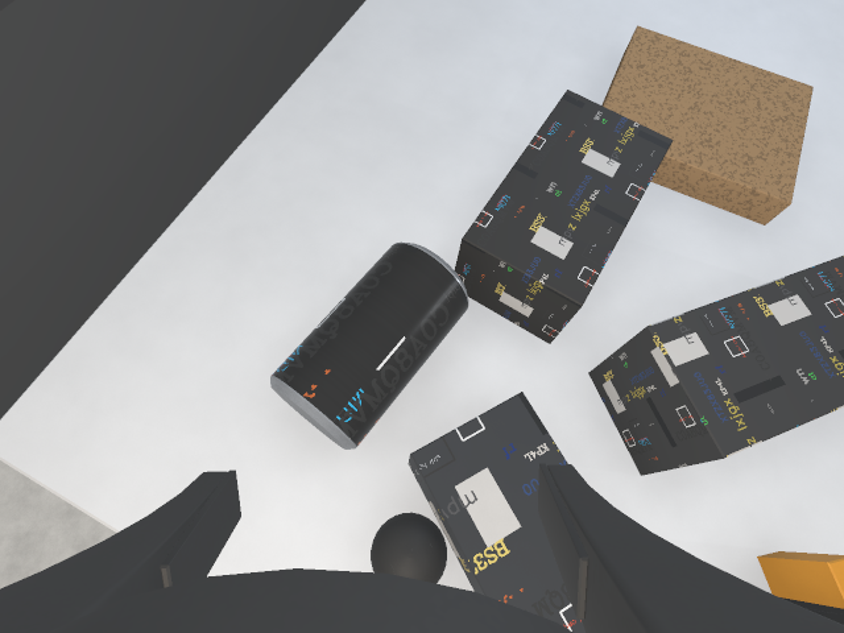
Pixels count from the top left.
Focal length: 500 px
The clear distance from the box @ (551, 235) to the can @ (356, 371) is 1.6 cm.
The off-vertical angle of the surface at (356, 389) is 58°.
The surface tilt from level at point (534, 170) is 0°.
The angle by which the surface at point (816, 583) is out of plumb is 0°.
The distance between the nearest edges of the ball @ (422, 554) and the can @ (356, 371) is 4.4 cm.
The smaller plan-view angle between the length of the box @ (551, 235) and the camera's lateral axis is 58°.
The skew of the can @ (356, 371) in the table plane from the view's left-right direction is 53°.
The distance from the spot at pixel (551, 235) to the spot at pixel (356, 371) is 14.7 cm.
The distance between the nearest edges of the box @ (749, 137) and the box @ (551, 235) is 1.7 cm.
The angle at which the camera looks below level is 67°.
